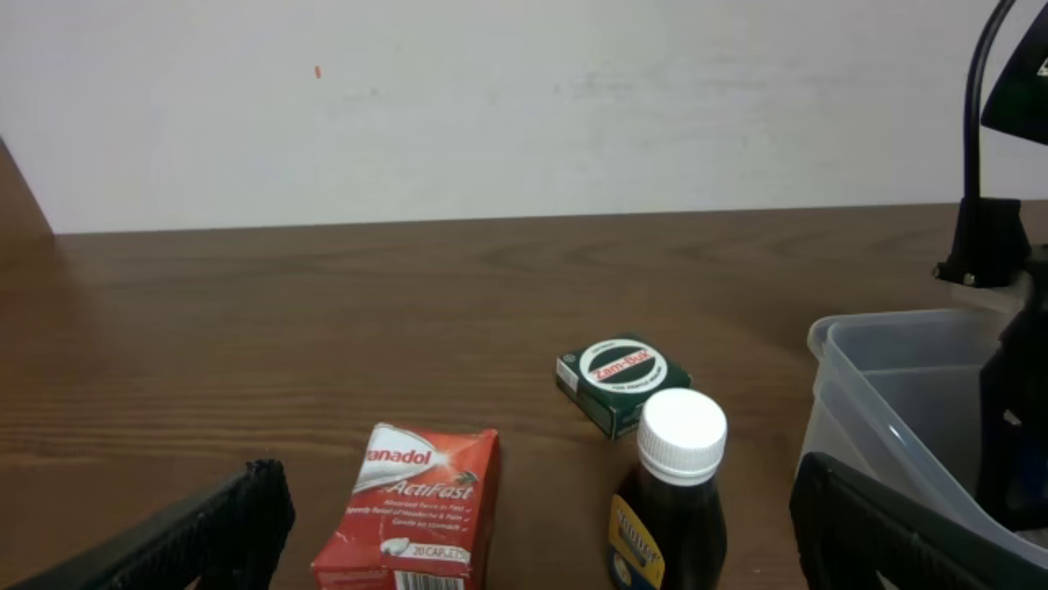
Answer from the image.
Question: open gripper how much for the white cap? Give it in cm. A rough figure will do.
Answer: 3

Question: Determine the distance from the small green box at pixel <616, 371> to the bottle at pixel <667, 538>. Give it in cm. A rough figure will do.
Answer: 15

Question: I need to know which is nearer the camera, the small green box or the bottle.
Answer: bottle

